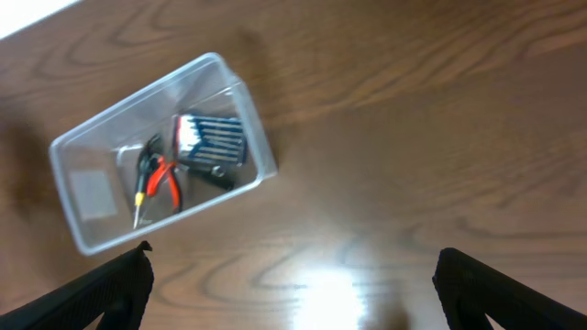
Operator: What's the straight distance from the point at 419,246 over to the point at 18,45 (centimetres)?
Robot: 84.0 cm
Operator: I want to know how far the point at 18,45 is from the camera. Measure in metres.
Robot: 0.606 m
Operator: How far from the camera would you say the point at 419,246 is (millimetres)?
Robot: 402 mm
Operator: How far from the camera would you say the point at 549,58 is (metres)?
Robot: 0.362 m
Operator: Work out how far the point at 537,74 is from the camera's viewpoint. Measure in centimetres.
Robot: 36.6 cm
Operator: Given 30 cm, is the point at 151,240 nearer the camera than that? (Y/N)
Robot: N
